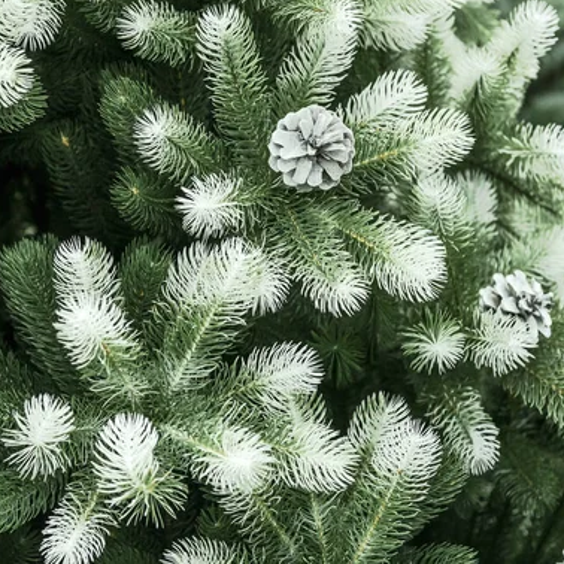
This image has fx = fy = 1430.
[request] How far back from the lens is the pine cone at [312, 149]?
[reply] 36.1 inches
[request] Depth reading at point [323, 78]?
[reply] 37.1 inches
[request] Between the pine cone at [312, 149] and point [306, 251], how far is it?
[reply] 2.6 inches
